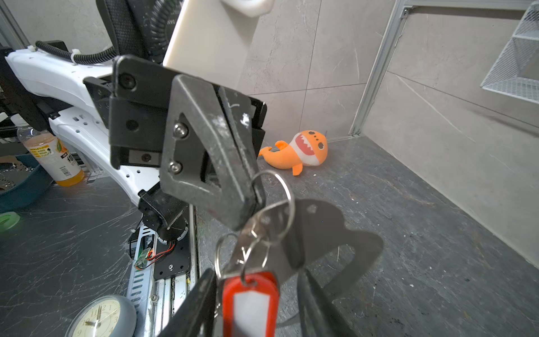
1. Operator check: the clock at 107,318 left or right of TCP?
Easy: left.
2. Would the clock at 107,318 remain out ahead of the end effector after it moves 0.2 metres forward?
no
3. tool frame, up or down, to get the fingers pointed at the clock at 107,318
Move down.
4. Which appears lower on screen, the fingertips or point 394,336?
Point 394,336 is lower in the photo.
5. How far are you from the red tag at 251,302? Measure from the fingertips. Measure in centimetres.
Roughly 2.7 centimetres.
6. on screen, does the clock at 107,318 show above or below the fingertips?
In the 2D image, the clock at 107,318 is below the fingertips.
